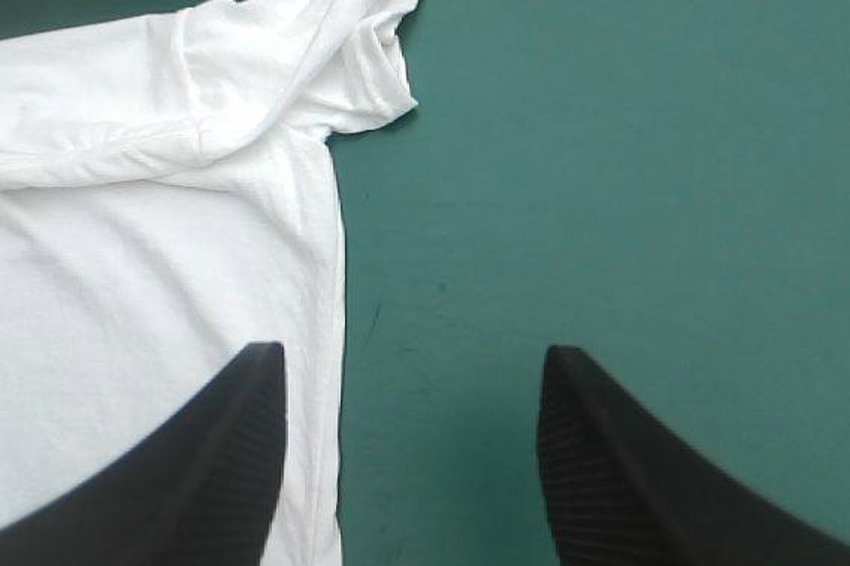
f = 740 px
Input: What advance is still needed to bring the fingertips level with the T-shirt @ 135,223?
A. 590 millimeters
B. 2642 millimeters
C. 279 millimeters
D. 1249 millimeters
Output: C
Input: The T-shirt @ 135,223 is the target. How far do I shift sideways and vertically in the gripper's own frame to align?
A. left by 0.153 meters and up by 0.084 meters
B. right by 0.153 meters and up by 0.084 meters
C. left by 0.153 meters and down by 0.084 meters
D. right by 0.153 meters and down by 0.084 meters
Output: C
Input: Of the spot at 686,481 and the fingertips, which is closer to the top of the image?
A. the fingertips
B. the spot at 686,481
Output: A
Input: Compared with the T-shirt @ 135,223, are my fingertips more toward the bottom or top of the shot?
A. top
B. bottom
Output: B
